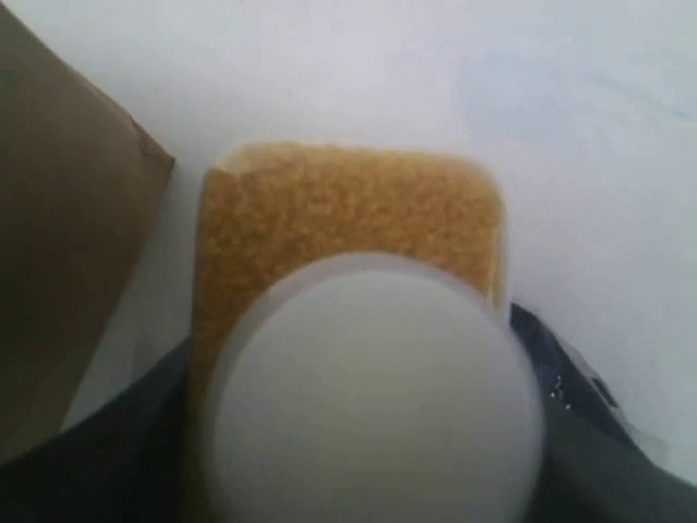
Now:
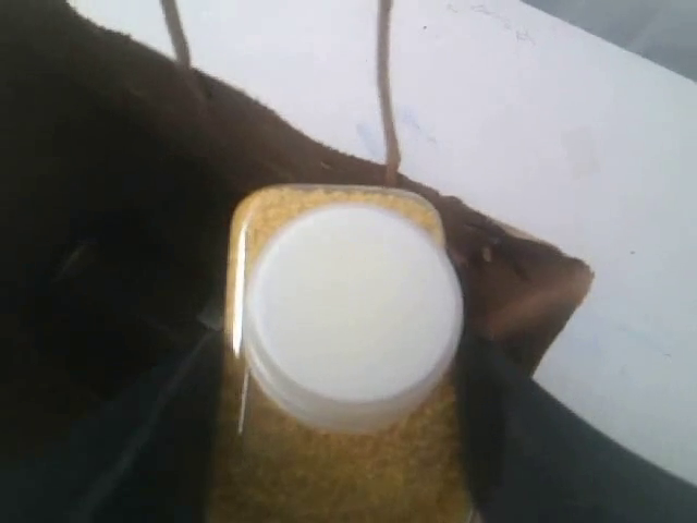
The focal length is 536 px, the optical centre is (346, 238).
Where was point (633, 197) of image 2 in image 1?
out of view
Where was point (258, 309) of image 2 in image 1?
moved
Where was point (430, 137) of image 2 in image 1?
out of view
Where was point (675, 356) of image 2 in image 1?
[666, 106]
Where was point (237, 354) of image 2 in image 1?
moved
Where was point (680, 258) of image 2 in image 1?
out of view
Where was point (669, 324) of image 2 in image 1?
[652, 50]
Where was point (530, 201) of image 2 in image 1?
out of view
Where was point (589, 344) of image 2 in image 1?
[512, 107]
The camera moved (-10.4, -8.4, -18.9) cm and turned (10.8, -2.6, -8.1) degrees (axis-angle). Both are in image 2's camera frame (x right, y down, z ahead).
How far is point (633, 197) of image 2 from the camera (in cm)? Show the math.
In image 1: out of view, so can't triangulate
Depth ~ 45.4 cm
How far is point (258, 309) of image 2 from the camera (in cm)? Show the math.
In image 1: it moved, so can't triangulate
Depth ~ 10.6 cm
